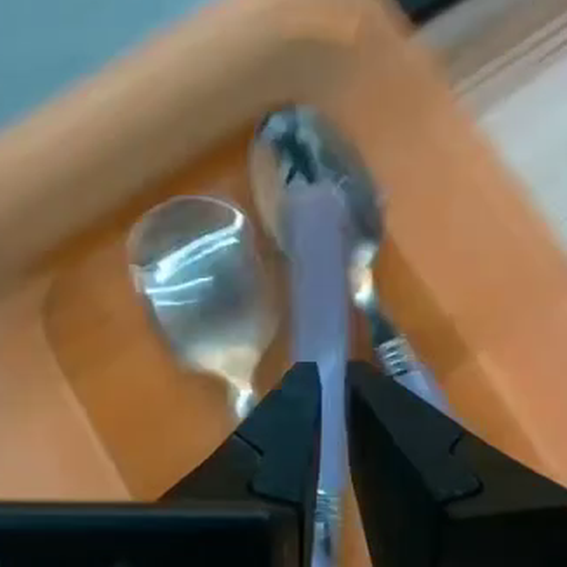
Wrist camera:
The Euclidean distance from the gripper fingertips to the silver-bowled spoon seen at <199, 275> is 60 mm.
